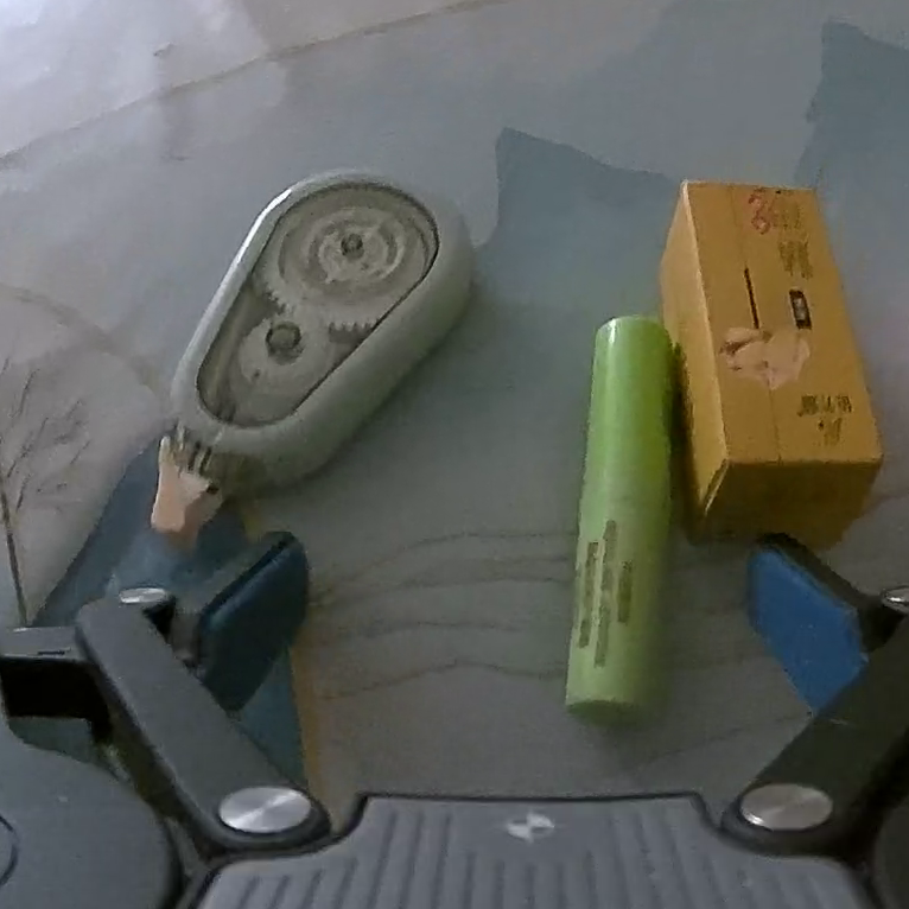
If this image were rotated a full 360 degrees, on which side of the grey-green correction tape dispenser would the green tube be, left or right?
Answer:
right
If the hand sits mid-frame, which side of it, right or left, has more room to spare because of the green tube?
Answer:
left
